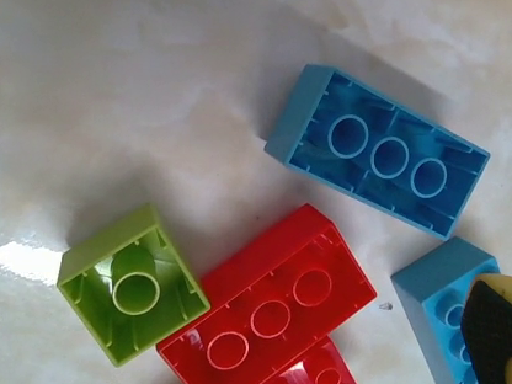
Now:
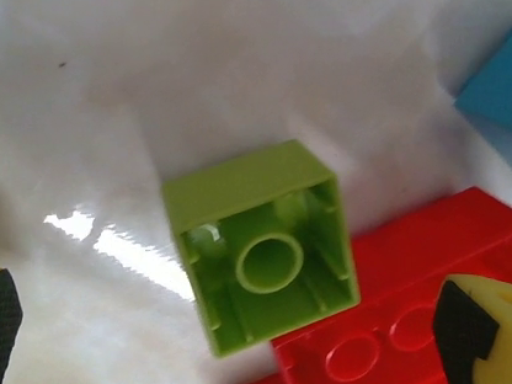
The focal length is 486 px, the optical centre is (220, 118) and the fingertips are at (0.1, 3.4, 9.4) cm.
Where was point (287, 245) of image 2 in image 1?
[146, 277]
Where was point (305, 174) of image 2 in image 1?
[138, 229]
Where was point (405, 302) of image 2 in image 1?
[257, 300]
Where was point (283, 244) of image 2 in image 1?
[143, 277]
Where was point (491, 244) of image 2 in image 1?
[305, 244]
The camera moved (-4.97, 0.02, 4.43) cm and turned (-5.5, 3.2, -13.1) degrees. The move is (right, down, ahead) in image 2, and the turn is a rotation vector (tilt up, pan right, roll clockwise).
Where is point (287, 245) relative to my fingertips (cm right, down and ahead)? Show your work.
Match in image 1: (146, 277)
Lens distortion: small
With the camera's turn undone = (146, 277) rotated by (5.5, -3.2, 13.1) degrees = (92, 205)
Parallax in x = 92 − 287 = -195 px
Pixels from centre = 92 − 220 = -128 px
Depth = (focal length × move right − pixels from centre × move ahead) / parallax = (486 × (-4.97) − (-128) × 4.43) / (-195) = (-2415.42 − (-567.04)) / (-195) = -1848.38 / (-195) = 9.5 cm
Right of the camera = (x − centre x) × depth / focal length = (287 − 220) × 9.5 / 486 = 1.3 cm
Down from the camera = (y − centre y) × depth / focal length = (245 − 118) × 9.5 / 486 = 2.5 cm
From the fingertips = (right, down, depth) − fingertips = (1.3, 2.5, 9.5) − (0.1, 3.4, 9.4) = (1.2, -0.9, 0.1) cm
Between the fingers? maybe
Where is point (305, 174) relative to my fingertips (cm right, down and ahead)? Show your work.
Match in image 1: (138, 229)
Lens distortion: small
With the camera's turn undone = (138, 229) rotated by (5.5, -3.2, 13.1) degrees = (94, 158)
Parallax in x = 94 − 305 = -211 px
Pixels from centre = 94 − 220 = -126 px
Depth = (focal length × move right − pixels from centre × move ahead) / parallax = (486 × (-4.97) − (-126) × 4.43) / (-211) = (-2415.42 − (-558.18)) / (-211) = -1857.24 / (-211) = 8.8 cm
Right of the camera = (x − centre x) × depth / focal length = (305 − 220) × 8.8 / 486 = 1.5 cm
Down from the camera = (y − centre y) × depth / focal length = (174 − 118) × 8.8 / 486 = 1.0 cm
From the fingertips = (right, down, depth) − fingertips = (1.5, 1.0, 8.8) − (0.1, 3.4, 9.4) = (1.4, -2.4, -0.6) cm
Between the fingers? no
